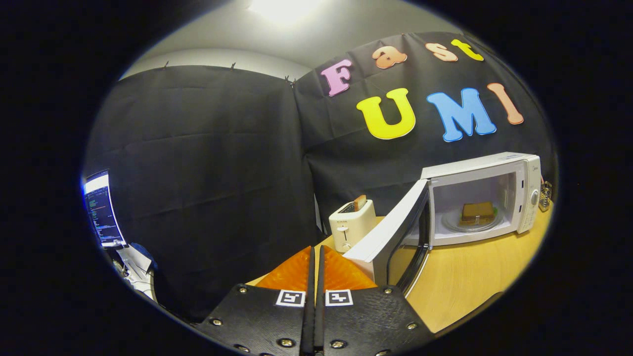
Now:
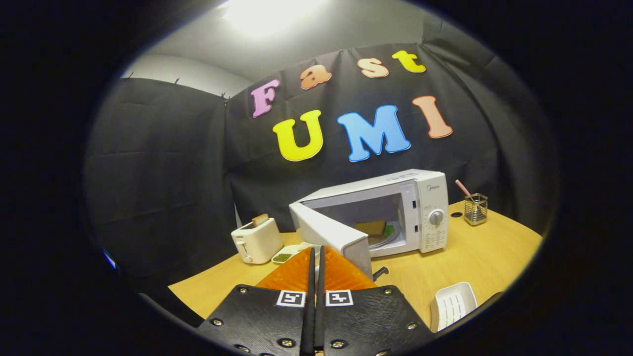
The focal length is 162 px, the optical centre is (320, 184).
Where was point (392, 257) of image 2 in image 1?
[497, 239]
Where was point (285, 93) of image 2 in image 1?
[361, 72]
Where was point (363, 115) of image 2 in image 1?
[450, 96]
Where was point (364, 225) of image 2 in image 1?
[473, 207]
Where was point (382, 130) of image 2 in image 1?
[470, 112]
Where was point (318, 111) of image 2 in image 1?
[405, 90]
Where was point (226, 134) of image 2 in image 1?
[300, 115]
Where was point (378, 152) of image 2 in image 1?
[469, 133]
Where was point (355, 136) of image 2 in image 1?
[447, 115]
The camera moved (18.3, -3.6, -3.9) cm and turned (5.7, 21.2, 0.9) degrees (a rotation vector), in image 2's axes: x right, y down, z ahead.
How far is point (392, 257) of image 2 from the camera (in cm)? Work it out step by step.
In image 1: (497, 239)
Lens distortion: too large to triangulate
Estimated depth ≈ 39.3 cm
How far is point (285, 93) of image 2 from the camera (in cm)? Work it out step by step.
In image 1: (361, 72)
Lens distortion: too large to triangulate
Estimated depth ≈ 92.6 cm
